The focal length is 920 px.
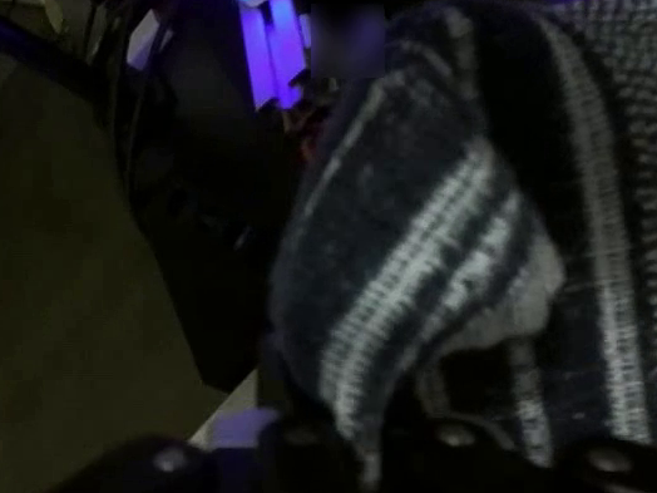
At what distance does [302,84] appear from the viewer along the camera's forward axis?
619 mm

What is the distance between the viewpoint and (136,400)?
2.557 m

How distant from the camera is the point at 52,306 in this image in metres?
3.203

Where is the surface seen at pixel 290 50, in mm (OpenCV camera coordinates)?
(-27, -131, 631)

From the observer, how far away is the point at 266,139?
65.8 centimetres

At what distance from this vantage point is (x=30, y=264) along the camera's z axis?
11.450 feet

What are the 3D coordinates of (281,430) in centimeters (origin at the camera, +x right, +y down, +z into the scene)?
(-0.7, 2.6, 12.9)

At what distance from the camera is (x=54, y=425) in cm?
284.9

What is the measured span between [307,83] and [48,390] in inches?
102.31

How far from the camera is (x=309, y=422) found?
0.431 feet

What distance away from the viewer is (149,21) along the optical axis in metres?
0.903

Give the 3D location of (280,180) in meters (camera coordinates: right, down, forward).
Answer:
(-0.034, -0.045, 0.628)

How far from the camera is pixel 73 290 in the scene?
10.292 ft
